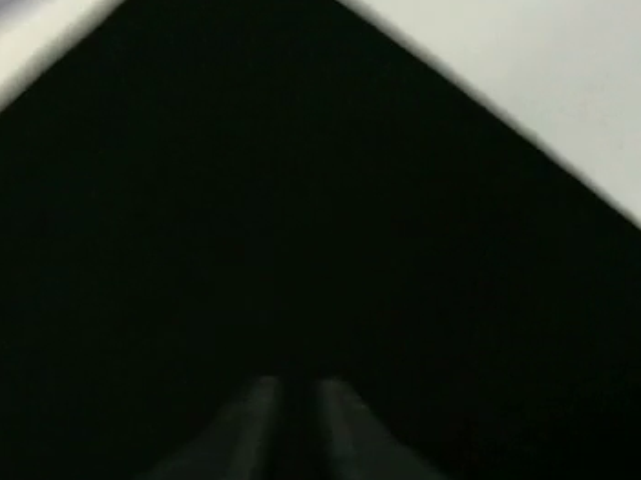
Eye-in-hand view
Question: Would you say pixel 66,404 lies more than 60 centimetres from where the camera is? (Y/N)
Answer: N

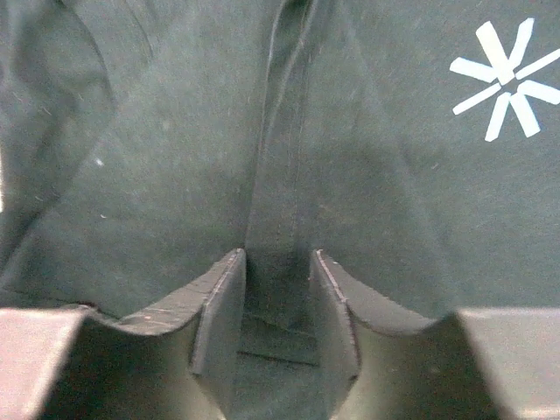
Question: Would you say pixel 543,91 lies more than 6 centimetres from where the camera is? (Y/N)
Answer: Y

